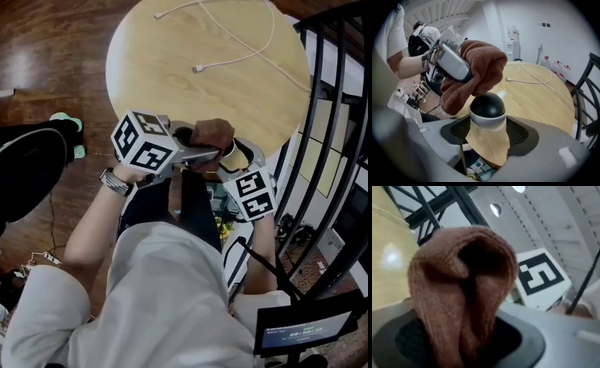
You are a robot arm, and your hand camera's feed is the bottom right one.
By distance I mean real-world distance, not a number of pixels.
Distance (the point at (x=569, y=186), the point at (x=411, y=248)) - 2.60 meters
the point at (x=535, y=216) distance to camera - 3.37 meters
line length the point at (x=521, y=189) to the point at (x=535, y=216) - 1.90 meters
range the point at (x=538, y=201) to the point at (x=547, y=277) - 3.47 meters
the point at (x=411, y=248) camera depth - 0.32 meters
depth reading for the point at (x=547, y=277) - 0.16 meters
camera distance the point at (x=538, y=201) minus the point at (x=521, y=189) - 1.16 meters
